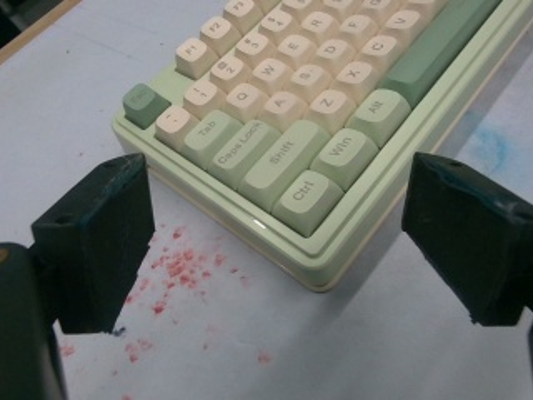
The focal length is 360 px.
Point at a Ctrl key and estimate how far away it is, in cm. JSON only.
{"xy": [305, 204], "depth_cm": 12.9}
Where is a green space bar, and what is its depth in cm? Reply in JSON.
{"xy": [422, 64], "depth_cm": 15.0}
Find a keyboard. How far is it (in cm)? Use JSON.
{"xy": [312, 87], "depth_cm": 15.9}
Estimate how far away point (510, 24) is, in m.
0.158
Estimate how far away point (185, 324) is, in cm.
15.0
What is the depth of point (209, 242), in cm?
16.7
